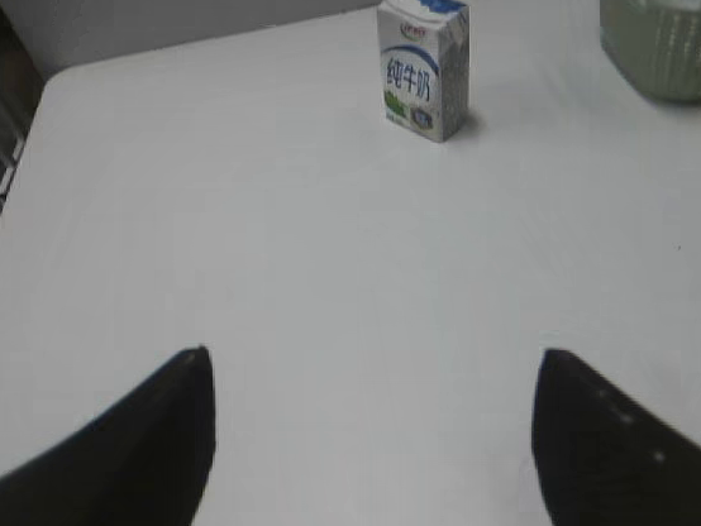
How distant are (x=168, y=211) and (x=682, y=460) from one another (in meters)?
0.454

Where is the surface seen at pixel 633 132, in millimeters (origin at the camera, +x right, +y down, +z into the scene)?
(221, -103, 481)

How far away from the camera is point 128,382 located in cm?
39.9

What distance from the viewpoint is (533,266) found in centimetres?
41.3

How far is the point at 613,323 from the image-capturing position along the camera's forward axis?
14.86 inches

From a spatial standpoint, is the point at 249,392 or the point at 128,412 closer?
the point at 128,412

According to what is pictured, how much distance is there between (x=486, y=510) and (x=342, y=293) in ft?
0.531

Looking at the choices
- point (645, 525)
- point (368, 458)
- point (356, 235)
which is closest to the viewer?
point (645, 525)

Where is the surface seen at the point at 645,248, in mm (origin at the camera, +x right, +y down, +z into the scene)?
(195, -10, 409)

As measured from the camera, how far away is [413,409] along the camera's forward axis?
363mm

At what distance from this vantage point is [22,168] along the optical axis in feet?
1.768

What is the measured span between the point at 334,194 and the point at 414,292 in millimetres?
115

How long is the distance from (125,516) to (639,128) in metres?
0.494

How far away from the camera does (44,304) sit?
17.49 inches

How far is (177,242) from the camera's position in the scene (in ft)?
1.537

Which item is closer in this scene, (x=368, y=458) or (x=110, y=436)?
(x=110, y=436)

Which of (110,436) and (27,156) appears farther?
(27,156)

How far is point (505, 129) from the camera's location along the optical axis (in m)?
0.503

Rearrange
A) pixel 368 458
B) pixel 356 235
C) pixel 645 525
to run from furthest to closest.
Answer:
pixel 356 235 → pixel 368 458 → pixel 645 525

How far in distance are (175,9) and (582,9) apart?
16.00 inches

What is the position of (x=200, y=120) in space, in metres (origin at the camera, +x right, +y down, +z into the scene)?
(-0.135, -0.129, 0.559)

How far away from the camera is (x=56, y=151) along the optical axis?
550mm

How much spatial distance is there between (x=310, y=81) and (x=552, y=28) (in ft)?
0.782
